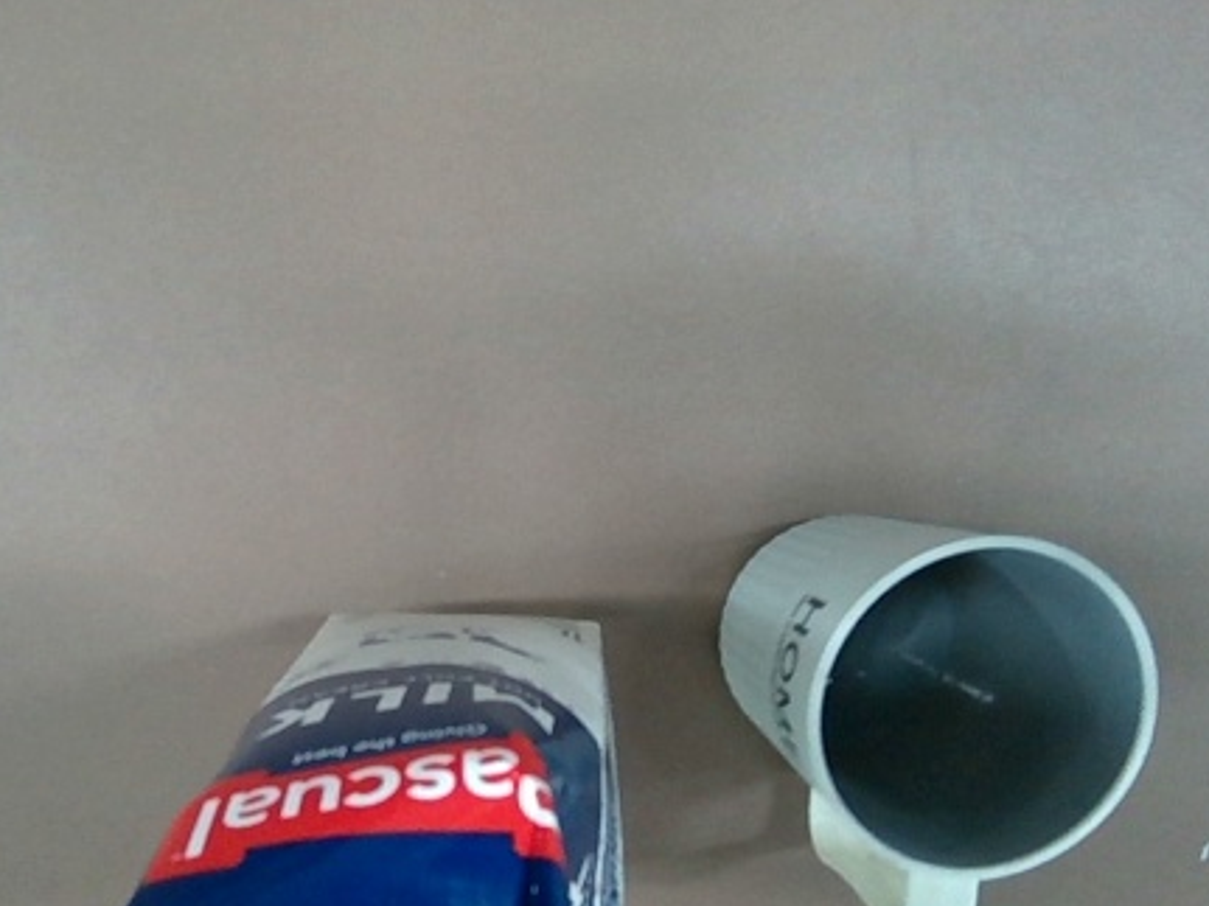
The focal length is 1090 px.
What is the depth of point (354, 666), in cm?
21.3
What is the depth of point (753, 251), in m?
0.325
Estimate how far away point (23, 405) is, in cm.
33.4
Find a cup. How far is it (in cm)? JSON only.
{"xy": [955, 680], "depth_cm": 32.8}
